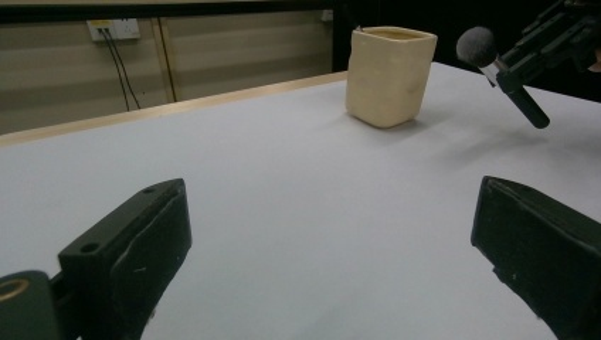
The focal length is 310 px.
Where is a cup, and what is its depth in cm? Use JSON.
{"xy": [393, 50], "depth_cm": 33.6}
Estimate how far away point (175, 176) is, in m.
0.295
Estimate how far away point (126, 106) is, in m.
1.357
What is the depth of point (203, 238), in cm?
23.0
